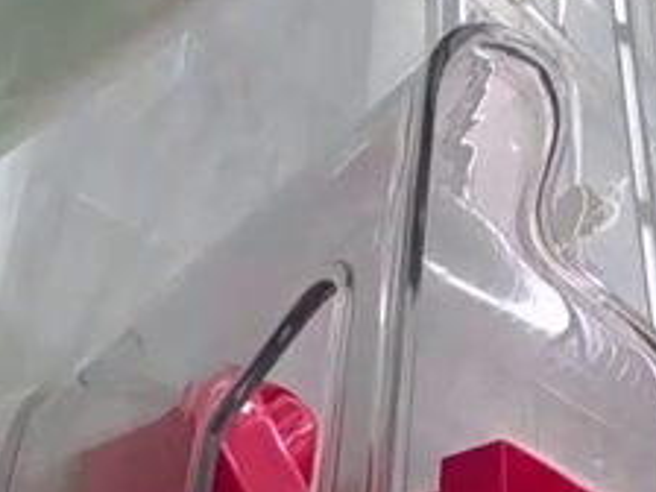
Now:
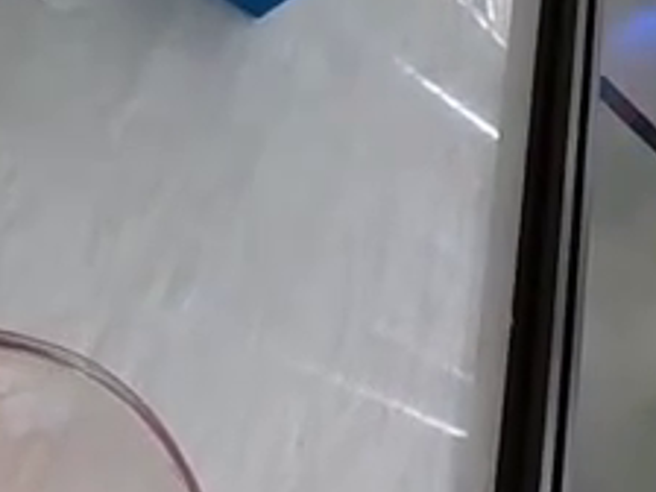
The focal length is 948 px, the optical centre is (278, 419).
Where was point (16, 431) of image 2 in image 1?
out of view
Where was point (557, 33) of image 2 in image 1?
out of view
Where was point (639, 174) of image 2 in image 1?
hidden
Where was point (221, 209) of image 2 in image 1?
out of view
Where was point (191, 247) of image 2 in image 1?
out of view
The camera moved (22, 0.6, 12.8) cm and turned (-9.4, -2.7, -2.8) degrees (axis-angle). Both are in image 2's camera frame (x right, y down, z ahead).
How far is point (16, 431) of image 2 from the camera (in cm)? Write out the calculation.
Same point in image 1: out of view, so can't triangulate
Estimated depth ≈ 22.3 cm
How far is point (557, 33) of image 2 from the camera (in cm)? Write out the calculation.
Same point in image 1: out of view, so can't triangulate
Estimated depth ≈ 40.0 cm
